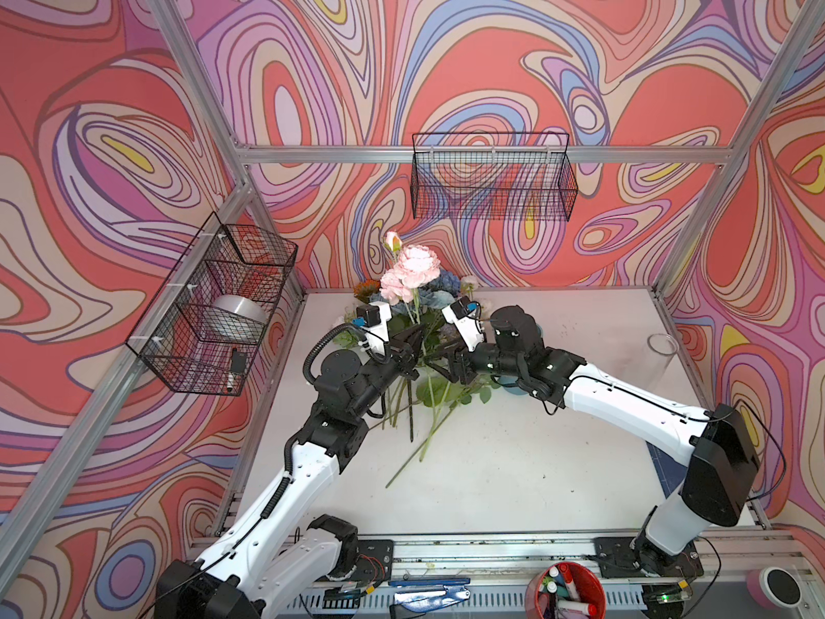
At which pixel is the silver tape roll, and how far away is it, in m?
(244, 319), 0.712 m
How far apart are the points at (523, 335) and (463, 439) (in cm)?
44.3
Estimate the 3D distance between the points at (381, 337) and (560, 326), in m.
0.710
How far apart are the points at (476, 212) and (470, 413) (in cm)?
57.2
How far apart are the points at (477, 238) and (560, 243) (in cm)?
26.0
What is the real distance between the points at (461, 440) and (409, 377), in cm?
33.9
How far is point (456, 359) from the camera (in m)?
0.670
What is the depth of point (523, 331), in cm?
57.2
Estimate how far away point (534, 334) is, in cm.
59.6
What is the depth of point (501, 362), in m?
0.644
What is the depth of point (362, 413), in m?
0.606
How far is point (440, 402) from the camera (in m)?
0.924
